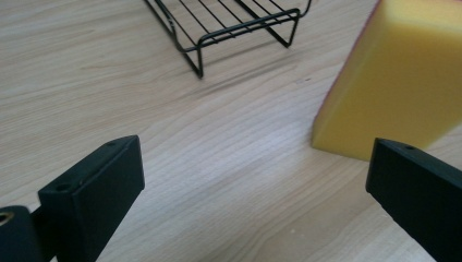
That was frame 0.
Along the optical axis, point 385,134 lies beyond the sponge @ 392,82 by 3.2 cm.
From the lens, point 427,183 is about 6.8 cm away.
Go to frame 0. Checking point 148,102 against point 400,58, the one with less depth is point 400,58.
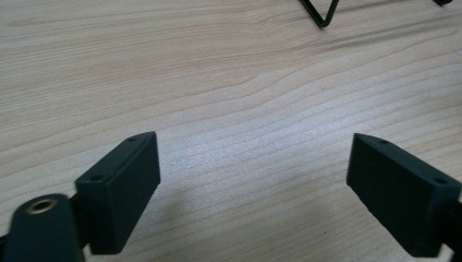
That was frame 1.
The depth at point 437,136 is 13.0 cm.
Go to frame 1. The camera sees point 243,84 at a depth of 14.4 cm.
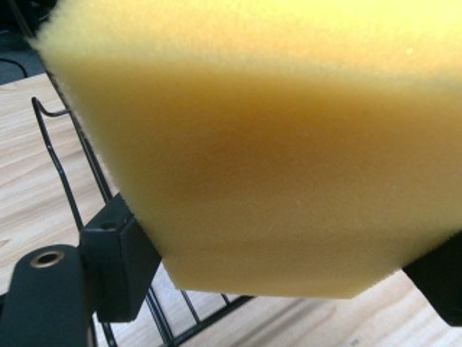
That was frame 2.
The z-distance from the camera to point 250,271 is 8.1 cm.
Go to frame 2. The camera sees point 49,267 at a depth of 6.2 cm.
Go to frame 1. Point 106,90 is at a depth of 14.0 cm.
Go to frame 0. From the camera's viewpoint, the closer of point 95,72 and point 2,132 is point 2,132.
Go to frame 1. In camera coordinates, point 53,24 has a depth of 16.6 cm.
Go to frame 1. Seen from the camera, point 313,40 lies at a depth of 16.4 cm.
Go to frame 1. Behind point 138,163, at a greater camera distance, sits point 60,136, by 4.9 cm.
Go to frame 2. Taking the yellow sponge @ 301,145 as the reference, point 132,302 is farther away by 3.5 cm.
